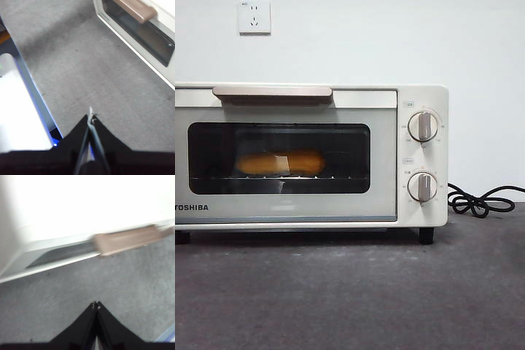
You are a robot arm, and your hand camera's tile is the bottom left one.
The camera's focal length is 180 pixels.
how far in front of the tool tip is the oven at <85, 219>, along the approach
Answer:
~3.2 inches.
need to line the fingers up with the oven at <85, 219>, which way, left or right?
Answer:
Left.
